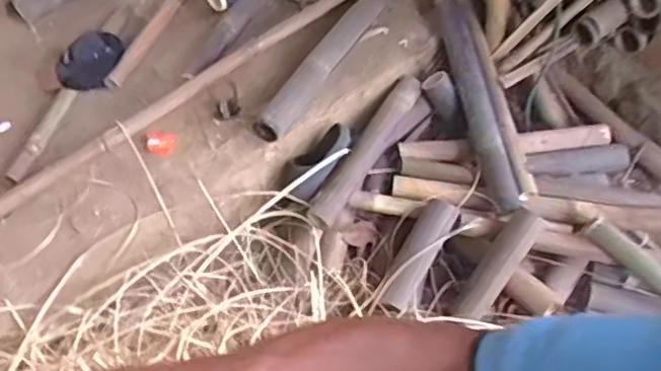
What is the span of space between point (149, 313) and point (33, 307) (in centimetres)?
24.5

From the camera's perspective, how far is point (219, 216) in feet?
5.034

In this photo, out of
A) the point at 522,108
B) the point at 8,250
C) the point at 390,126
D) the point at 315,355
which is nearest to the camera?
the point at 315,355

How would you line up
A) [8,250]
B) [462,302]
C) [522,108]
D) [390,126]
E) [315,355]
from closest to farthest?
[315,355] → [8,250] → [462,302] → [390,126] → [522,108]

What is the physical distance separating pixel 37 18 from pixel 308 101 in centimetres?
81.4

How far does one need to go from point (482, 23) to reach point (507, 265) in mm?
688

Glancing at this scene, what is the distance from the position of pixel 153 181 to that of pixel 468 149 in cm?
84.6

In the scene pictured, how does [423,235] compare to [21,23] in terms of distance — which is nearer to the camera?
[423,235]

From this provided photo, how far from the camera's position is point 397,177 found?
1659 millimetres

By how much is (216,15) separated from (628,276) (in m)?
1.277

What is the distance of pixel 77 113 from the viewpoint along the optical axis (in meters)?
1.585

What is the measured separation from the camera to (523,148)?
1738 millimetres

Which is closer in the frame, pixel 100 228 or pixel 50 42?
pixel 100 228

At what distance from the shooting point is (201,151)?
1575mm

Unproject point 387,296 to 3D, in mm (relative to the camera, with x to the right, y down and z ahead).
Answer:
(140, 272, 1545)

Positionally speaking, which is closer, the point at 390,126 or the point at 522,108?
the point at 390,126

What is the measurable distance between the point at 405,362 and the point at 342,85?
139.3 cm

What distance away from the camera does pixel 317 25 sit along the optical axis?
1.804 meters

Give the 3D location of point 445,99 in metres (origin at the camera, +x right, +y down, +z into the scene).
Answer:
(0.315, -0.234, 1.723)

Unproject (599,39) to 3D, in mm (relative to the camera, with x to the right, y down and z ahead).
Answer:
(754, -410, 1765)

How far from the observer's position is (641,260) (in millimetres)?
1598

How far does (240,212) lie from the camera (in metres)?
1.551

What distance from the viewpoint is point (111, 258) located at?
1.448 metres
